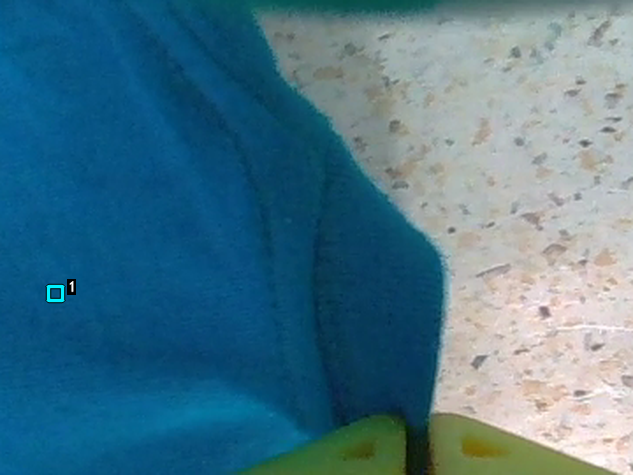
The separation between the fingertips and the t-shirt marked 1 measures 0.068 m.
